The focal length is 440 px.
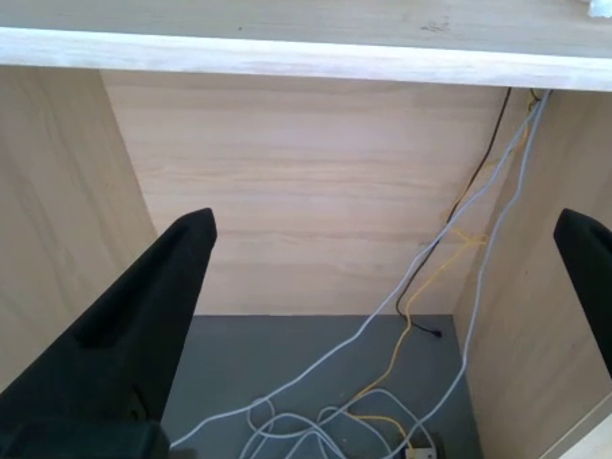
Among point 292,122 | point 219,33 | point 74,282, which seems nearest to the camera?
point 219,33

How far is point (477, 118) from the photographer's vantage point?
30.92 inches

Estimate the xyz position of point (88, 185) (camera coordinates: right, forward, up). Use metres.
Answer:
(-0.340, 0.748, 0.068)

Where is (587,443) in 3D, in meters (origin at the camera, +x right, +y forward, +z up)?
(0.423, 0.627, -0.324)

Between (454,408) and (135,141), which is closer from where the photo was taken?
(135,141)

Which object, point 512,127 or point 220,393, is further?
point 220,393

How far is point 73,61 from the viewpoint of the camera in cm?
26.4

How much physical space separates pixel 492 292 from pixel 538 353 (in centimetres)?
20.7

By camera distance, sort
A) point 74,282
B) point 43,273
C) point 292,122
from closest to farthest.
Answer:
point 43,273
point 74,282
point 292,122

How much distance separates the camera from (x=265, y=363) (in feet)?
3.718

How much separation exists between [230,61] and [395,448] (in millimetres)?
987

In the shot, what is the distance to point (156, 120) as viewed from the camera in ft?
2.725

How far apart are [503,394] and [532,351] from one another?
171 mm

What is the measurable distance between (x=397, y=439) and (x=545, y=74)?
0.961 meters

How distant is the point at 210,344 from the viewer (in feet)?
3.834

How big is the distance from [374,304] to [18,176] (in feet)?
2.755

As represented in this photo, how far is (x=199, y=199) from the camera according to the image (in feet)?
3.145

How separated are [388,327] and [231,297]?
420 millimetres

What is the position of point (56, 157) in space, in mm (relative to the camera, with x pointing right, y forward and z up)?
(-346, 669, 100)

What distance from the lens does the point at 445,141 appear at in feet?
2.706

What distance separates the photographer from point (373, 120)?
81.0 cm

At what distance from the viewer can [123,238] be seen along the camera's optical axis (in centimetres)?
87.2
